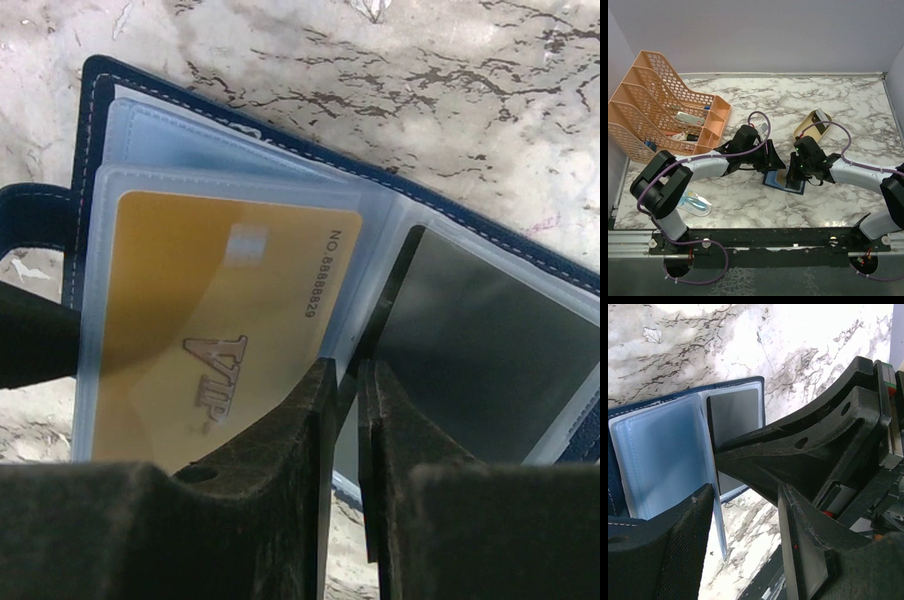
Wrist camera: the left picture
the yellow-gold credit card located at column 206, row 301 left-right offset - left by 3.1 centimetres
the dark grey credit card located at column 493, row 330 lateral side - right
